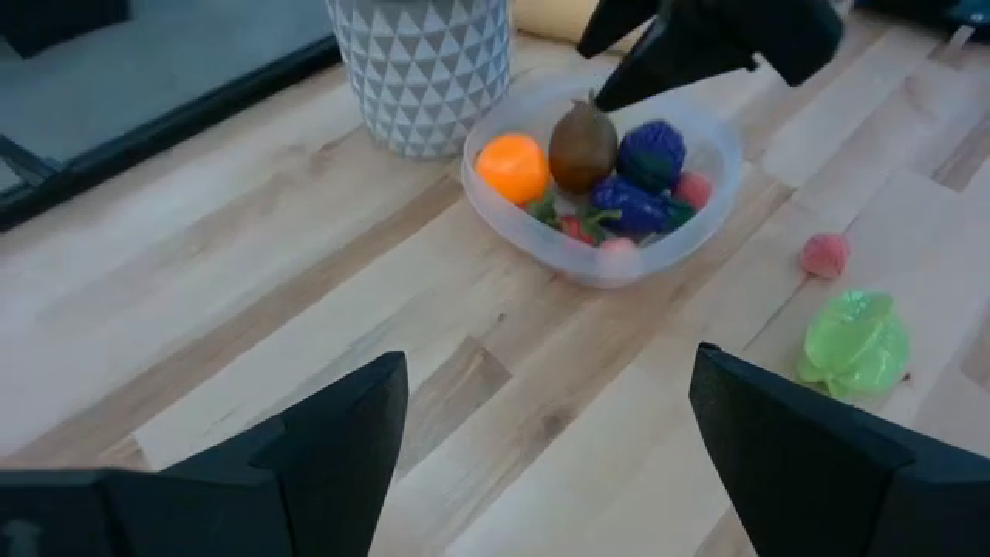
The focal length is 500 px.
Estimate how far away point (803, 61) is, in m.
0.195
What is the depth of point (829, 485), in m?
0.067
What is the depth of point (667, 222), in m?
0.331
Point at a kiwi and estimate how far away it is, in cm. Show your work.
Position in the image: (585, 136)
Edges: (562, 117), (602, 180)
Span in the image = sqrt((602 - 562)**2 + (180 - 117)**2) = 75 px
Actual span ~ 5.5 cm
Depth = focal length * actual span / span in the image = 500 * 5.5 / 75 = 36.7 cm
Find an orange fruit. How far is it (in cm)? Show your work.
Position in the image: (511, 164)
Edges: (489, 143), (545, 191)
Span in the image = sqrt((545 - 489)**2 + (191 - 143)**2) = 74 px
Actual span ~ 5.0 cm
Depth = focal length * actual span / span in the image = 500 * 5.0 / 74 = 33.8 cm
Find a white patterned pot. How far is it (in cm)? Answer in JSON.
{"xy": [424, 47], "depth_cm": 33.1}
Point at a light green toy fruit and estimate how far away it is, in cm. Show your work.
Position in the image: (854, 358)
Edges: (805, 344), (907, 344)
Span in the image = 907 - 805 = 102 px
Actual span ~ 5.3 cm
Depth = focal length * actual span / span in the image = 500 * 5.3 / 102 = 26.0 cm
